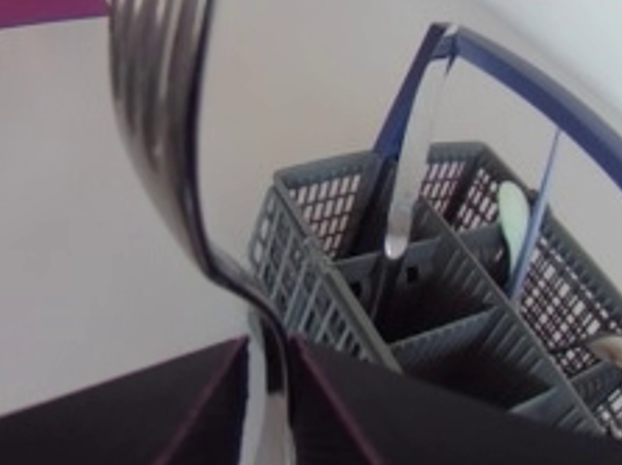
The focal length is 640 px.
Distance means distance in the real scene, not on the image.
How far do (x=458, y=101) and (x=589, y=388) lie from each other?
1.430ft

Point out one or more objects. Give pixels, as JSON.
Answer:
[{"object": "fork", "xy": [168, 51]}]

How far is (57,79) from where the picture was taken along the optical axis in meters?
0.541

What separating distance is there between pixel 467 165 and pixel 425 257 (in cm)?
8.6

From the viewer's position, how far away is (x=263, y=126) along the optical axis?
21.75 inches

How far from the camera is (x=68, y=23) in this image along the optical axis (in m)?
0.615

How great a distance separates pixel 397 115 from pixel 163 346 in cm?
19.3

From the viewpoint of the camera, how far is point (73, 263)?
40.0cm

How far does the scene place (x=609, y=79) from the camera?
0.759 m

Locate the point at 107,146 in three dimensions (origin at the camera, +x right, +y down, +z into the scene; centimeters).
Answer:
(-16.4, -6.9, 49.0)

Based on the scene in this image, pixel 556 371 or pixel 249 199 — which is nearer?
pixel 556 371

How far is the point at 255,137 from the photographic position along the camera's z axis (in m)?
0.539

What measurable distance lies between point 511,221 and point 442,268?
0.181 ft

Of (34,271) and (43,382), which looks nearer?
(43,382)

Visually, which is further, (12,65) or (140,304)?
(12,65)

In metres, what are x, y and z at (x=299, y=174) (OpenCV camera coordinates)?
(-0.006, -0.030, 0.329)

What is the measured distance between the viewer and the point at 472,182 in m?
0.390

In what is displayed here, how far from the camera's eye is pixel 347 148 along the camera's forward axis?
0.562 m
